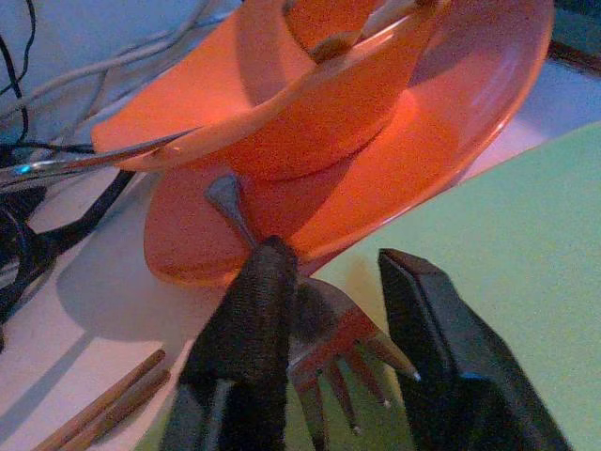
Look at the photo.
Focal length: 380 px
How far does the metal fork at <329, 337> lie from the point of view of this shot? Somewhere near 3.6 inches.
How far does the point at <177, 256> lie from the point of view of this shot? Somewhere near 7.2 inches.
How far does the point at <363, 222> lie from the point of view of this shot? Somewhere near 5.5 inches.
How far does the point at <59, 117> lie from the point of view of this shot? Somewhere near 15.7 inches.
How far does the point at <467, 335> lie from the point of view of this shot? Somewhere near 2.6 inches.
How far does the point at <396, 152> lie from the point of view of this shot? Somewhere near 6.6 inches.
